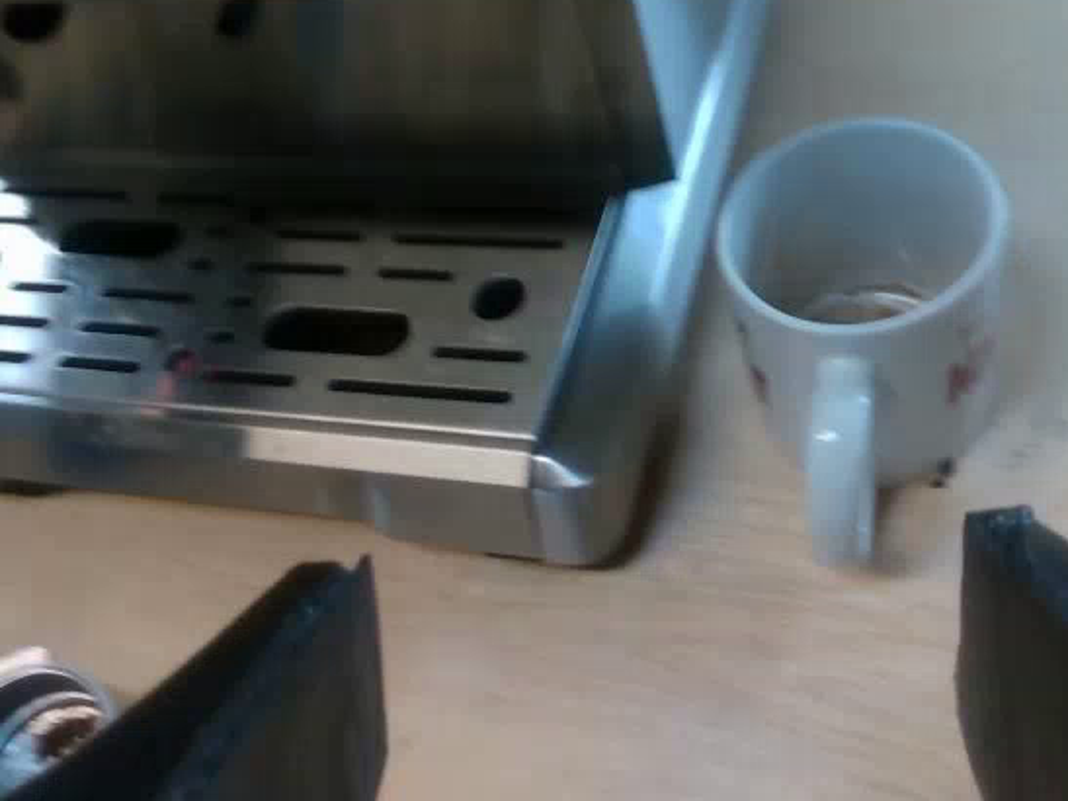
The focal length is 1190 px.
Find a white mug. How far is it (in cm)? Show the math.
Pixel: (862, 239)
Opposite edges: (832, 123), (930, 473)
Size in pixels = sqrt((930 - 832)^2 + (473 - 123)^2) = 363 px
Real size: about 11.9 cm
Depth = focal length * real size / size in pixels = 1190 * 11.9 / 363 = 39.0 cm
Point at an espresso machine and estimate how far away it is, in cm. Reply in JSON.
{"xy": [366, 137], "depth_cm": 44.4}
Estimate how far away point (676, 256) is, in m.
0.416
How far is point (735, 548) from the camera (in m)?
0.399
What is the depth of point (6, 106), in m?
0.482
